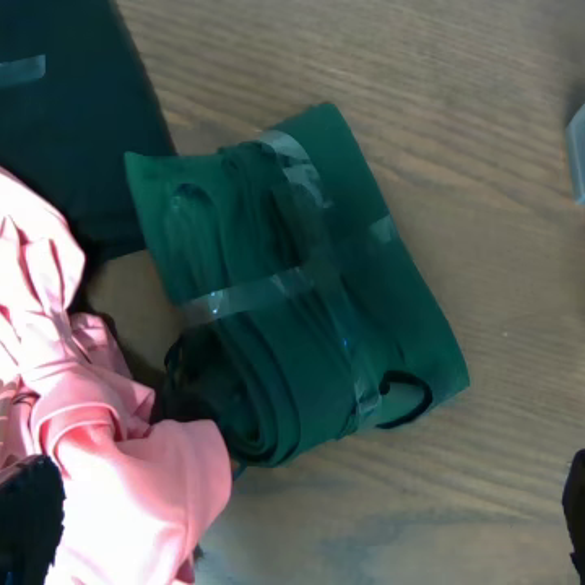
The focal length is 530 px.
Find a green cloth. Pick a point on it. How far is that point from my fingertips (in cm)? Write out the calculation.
Where the fingertips would meet: pixel (297, 480), depth ≈ 9.5 cm
Green cloth: pixel (319, 356), depth ≈ 24.0 cm
Forward = object depth - fingertip depth = 24.0 - 9.5 = 14.5 cm
Right of the fingertips ≈ 0.9 cm
Down from the fingertips ≈ -0.5 cm
Straight-line distance = sqrt(forward^2 + right^2 + down^2) = sqrt(14.5^2 + 0.9^2 + (-0.5)^2) = 14.5 cm
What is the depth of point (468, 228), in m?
0.326
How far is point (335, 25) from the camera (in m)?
0.358
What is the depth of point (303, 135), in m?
0.278
